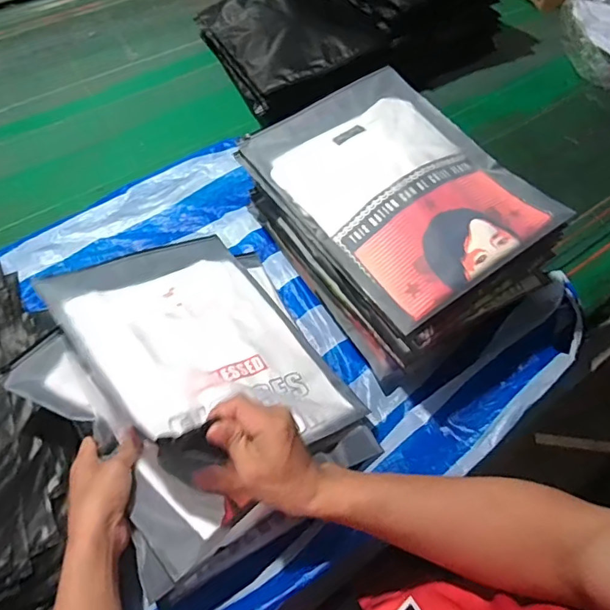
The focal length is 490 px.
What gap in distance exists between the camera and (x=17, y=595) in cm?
50.8

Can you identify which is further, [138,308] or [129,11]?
[129,11]

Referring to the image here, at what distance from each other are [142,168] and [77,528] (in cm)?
58.9

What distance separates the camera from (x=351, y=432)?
576 mm

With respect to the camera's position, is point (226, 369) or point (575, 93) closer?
point (226, 369)

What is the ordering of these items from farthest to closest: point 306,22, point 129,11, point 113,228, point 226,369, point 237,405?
point 129,11
point 306,22
point 113,228
point 226,369
point 237,405

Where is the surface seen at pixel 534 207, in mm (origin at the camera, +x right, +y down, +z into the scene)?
(274, -118, 559)

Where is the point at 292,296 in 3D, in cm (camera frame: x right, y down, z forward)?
(-1.6, -1.7, 70.9)

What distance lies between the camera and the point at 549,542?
0.393m

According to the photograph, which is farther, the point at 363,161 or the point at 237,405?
the point at 363,161

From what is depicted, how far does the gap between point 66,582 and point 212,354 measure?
9.34 inches

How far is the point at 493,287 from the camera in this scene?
23.06 inches

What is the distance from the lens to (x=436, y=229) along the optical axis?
52.8 centimetres

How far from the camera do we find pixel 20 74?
36.88 inches

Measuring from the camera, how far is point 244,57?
0.844 m

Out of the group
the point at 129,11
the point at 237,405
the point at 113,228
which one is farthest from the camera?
the point at 129,11

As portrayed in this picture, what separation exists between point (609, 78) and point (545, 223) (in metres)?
0.610

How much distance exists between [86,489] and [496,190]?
1.812 ft

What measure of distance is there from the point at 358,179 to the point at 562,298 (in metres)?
0.355

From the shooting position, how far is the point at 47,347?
591 millimetres

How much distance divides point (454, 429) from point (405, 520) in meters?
0.175

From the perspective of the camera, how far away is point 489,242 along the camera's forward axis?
522 millimetres

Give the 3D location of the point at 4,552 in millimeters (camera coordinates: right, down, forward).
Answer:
(-300, 245, 527)
